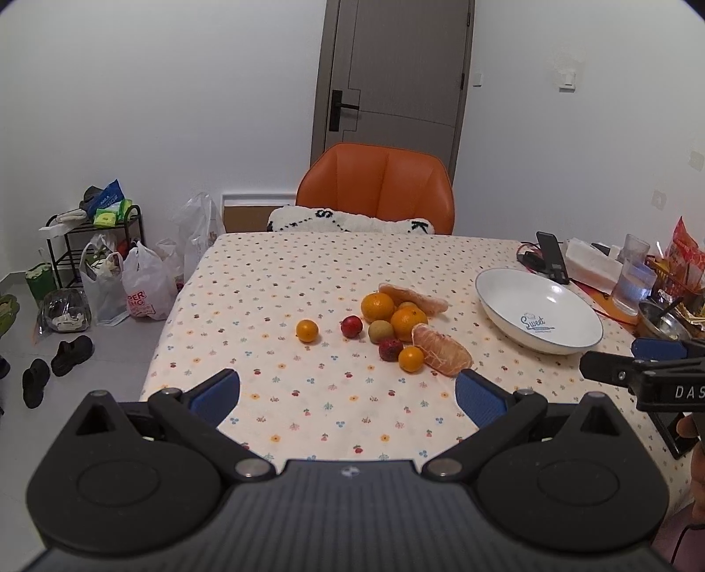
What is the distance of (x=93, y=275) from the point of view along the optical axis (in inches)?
50.32

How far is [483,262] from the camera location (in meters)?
0.600

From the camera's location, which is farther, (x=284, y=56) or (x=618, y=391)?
(x=284, y=56)

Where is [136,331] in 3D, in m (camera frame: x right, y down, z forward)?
(-1.067, 0.190, 1.387)

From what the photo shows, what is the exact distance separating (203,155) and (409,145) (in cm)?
118.0

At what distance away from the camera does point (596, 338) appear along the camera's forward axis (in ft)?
1.129

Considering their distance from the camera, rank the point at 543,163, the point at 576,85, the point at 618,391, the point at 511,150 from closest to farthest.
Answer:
1. the point at 618,391
2. the point at 576,85
3. the point at 543,163
4. the point at 511,150

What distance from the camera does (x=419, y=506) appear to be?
0.159ft

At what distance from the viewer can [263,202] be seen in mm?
1730

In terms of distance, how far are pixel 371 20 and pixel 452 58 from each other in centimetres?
53.3

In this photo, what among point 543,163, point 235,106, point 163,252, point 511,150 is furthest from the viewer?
point 163,252

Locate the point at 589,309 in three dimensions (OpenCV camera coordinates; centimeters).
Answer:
(36.5, 2.4, 40.3)

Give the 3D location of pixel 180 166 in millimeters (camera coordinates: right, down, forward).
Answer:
(-941, -712, 1549)

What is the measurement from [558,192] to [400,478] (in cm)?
141.8

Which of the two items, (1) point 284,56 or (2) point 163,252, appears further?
(2) point 163,252

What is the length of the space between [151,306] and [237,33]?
1.495m

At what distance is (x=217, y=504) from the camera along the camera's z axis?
0.047 metres

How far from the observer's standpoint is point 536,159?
47.29 inches

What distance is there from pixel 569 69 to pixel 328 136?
1284 millimetres

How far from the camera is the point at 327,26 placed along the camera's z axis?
4.312 ft

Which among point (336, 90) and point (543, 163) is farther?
point (336, 90)

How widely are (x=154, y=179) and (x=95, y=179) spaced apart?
42.3 cm

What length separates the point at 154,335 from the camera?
1.390 metres
